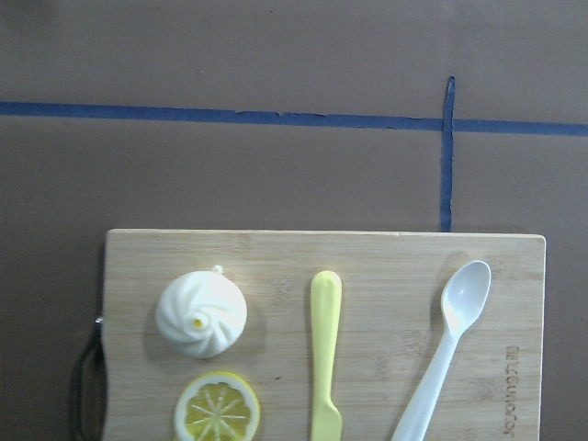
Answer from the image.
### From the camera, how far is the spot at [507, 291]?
Estimated at 0.329 metres.

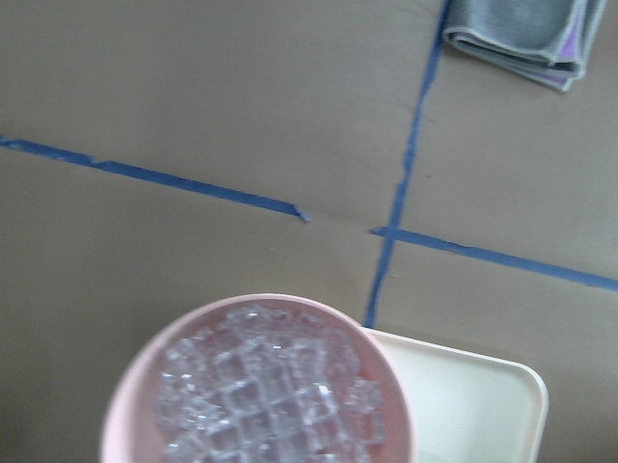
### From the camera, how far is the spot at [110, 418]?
Estimated at 0.280 metres.

